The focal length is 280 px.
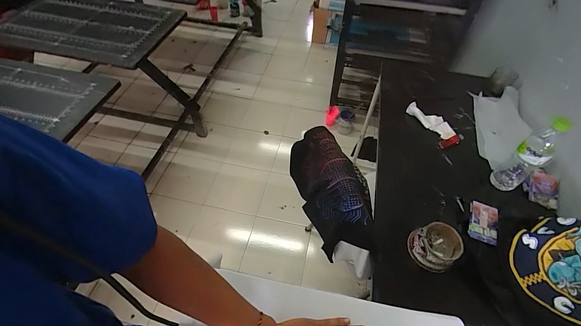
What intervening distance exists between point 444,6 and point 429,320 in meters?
1.410

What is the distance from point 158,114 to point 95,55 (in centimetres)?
134.2

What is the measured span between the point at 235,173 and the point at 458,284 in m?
1.505

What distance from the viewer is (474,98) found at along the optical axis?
0.968m

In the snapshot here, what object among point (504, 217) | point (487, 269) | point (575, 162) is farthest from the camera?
point (575, 162)

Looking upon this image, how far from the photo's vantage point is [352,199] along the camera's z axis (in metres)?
0.637

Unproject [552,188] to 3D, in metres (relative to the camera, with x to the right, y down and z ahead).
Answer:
(0.687, 0.068, 0.736)

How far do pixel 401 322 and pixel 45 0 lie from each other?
1835 mm

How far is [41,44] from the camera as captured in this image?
1.111 meters

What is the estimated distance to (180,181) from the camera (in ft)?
6.126

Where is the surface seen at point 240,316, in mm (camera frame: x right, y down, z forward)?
(-72, 222, 411)

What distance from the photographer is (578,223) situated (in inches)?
23.52

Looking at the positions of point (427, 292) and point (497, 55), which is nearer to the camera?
point (427, 292)

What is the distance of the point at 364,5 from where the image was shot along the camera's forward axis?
150.4 cm

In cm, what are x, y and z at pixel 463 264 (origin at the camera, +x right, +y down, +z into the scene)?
(37.6, 22.1, 61.4)

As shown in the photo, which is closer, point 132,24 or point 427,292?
point 427,292

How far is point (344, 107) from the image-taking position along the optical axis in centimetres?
207.9

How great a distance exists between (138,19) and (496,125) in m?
1.437

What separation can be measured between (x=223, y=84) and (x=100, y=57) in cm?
144.7

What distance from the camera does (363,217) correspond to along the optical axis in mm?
655

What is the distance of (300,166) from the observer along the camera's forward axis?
86.0 centimetres

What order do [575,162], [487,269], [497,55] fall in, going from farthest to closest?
1. [497,55]
2. [575,162]
3. [487,269]
